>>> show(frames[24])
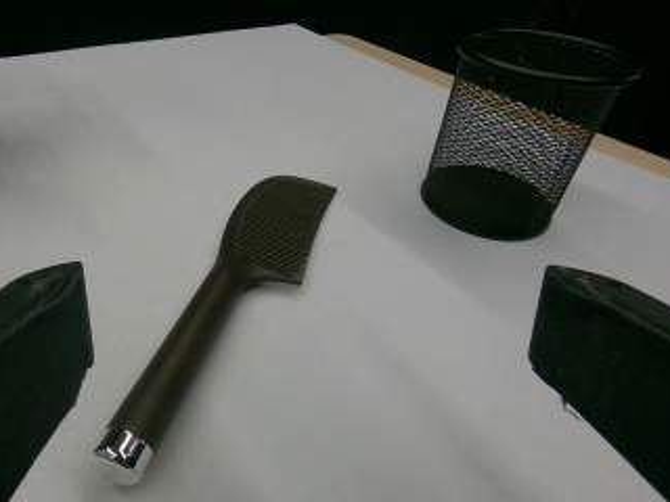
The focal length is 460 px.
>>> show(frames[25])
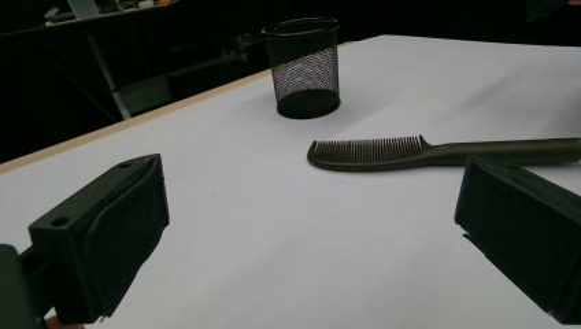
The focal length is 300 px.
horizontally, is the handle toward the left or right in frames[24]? Left.
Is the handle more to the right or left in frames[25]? Right.
